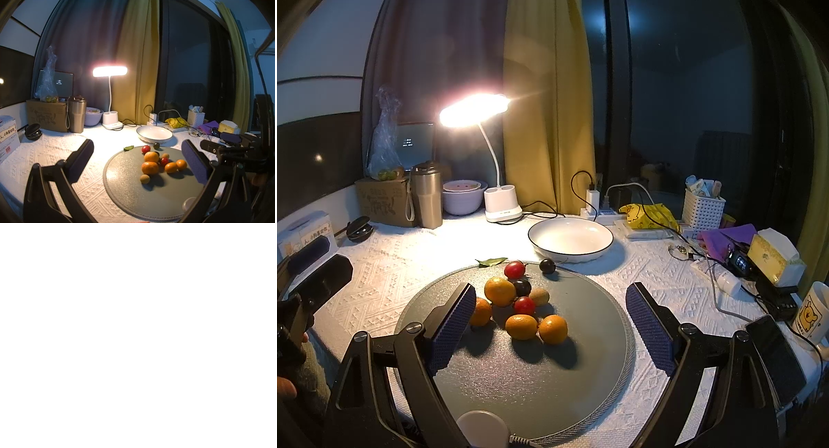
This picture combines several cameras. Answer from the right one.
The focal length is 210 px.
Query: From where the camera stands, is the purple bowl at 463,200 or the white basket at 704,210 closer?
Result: white basket
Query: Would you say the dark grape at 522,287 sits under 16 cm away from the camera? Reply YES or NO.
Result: NO
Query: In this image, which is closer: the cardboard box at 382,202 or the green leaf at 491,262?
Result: green leaf
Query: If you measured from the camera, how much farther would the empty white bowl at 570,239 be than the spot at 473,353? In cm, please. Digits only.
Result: 26.7
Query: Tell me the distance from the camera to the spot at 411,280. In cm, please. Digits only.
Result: 30.7
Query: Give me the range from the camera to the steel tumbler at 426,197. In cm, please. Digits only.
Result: 45.8
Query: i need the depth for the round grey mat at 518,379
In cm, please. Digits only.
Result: 17.6
